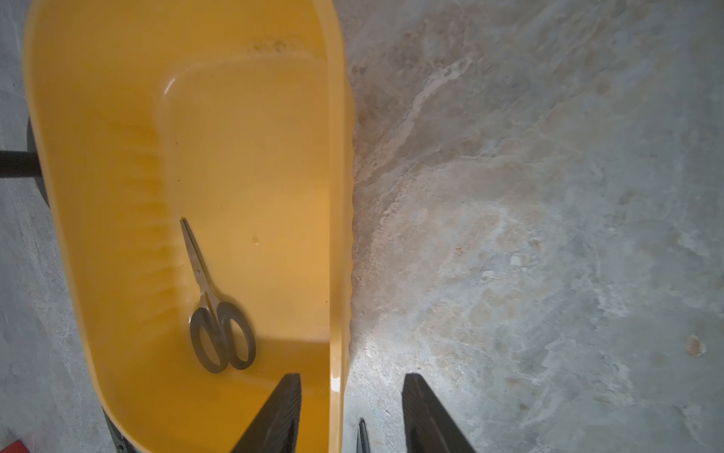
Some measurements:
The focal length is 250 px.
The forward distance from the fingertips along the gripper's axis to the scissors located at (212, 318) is 4 inches.
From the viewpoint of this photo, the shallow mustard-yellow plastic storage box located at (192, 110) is 7 inches away.
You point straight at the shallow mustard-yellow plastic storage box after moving 4 inches left and 3 inches up.
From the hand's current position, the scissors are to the left.
